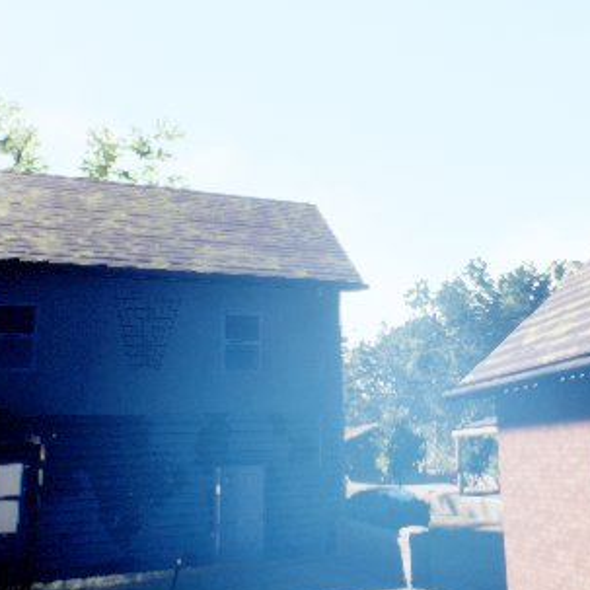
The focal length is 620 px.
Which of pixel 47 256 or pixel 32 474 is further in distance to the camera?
pixel 47 256

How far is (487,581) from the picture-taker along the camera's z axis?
1295 centimetres

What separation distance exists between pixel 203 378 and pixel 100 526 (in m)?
3.90

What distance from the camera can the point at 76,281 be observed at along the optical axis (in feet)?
52.2

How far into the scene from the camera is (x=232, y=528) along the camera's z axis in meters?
15.0

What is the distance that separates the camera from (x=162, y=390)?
15.6 meters

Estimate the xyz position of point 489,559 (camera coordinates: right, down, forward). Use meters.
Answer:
(5.12, 7.00, 15.45)

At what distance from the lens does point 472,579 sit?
13282 millimetres

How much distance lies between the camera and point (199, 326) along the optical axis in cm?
1619

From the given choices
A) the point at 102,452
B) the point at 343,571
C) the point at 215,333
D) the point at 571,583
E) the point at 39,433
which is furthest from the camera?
the point at 215,333

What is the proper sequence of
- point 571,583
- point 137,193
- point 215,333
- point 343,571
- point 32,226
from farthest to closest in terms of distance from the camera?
point 137,193
point 32,226
point 215,333
point 343,571
point 571,583

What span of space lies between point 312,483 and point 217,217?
8976 millimetres

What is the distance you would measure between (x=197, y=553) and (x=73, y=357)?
536 centimetres

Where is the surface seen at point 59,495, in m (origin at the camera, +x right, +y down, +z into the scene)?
(-4.98, 4.44, 14.68)

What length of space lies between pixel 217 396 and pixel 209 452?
1.36 metres

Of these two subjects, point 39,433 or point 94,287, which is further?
point 94,287

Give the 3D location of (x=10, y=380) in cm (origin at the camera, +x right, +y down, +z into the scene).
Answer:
(-606, 194, 1509)

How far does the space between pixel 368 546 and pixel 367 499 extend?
9.82 meters

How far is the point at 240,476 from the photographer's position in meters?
15.2

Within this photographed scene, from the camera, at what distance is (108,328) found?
621 inches

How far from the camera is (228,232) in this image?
63.0ft

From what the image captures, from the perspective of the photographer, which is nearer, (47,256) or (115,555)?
(115,555)

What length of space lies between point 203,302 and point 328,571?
717 centimetres
